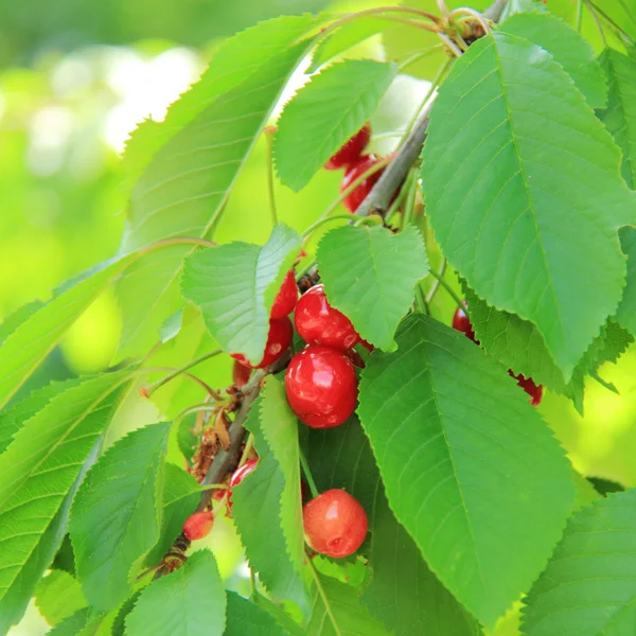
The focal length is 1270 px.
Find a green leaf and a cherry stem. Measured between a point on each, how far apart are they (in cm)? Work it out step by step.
Green leaf: pixel (200, 169), depth ≈ 38.0 cm
Cherry stem: pixel (270, 173), depth ≈ 38.1 cm
Offset in the image plane ≈ 2.1 cm
Depth offset = 38.1 - 38.0 = 0.1 cm
Distance = √(offset in the image plane² + depth offset²) = √(2.1² + 0.1²) = 2.1 cm
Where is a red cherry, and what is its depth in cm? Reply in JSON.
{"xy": [321, 387], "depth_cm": 30.3}
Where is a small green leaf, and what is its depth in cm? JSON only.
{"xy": [527, 192], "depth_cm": 29.5}
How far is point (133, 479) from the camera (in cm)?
32.0
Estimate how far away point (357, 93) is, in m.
0.346
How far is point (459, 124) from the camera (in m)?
0.308
